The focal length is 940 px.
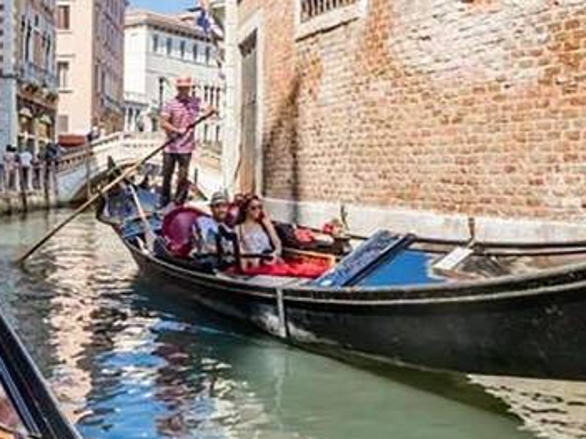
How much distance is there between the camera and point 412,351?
4042 millimetres

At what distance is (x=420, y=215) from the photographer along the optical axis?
6220 mm

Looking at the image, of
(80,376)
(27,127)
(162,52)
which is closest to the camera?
(80,376)

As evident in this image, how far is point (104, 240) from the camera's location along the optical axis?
13.8m

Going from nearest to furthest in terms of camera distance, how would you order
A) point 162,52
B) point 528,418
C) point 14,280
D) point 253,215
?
point 528,418 → point 253,215 → point 14,280 → point 162,52

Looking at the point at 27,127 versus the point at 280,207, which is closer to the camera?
the point at 280,207

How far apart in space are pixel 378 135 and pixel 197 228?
147cm

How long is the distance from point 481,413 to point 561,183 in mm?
1817

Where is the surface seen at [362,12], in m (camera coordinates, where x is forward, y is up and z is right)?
(7.07, 1.55, 0.52)

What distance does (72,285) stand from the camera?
7950 mm

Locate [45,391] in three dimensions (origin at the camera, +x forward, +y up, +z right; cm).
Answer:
(241, -44, -63)

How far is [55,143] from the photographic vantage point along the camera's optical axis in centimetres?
3052

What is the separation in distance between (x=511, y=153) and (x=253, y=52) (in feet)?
18.9

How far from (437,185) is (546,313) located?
2906 mm

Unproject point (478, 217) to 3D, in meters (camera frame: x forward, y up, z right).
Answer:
(5.71, 0.01, 1.12)

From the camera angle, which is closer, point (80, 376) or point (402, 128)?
point (80, 376)

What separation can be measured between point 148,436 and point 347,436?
0.73m

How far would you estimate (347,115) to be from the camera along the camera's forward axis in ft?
24.1

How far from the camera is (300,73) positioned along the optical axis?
8.32 meters

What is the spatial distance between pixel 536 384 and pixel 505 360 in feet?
2.57

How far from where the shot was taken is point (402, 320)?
157 inches

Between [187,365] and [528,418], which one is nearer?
[528,418]

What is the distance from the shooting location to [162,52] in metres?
45.7
